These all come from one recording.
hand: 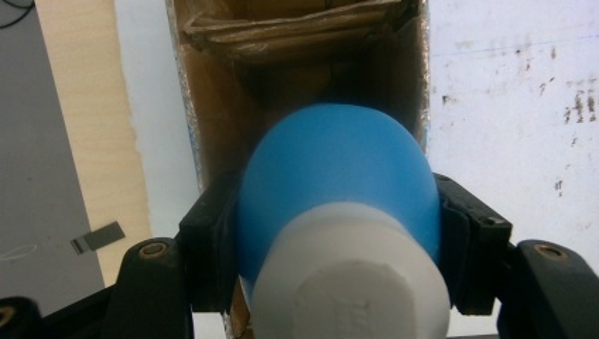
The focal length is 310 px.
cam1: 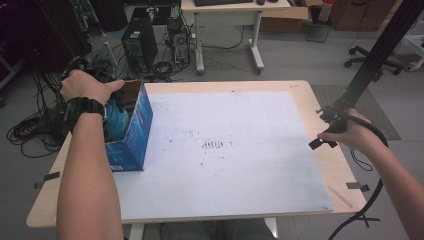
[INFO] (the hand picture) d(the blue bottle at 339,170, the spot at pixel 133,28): 303 mm
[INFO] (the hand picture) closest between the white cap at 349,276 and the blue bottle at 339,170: the white cap
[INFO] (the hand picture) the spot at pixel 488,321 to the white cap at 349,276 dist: 365 mm
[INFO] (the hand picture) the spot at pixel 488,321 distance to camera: 329 mm
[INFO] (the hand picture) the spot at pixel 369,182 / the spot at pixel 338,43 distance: 139 mm
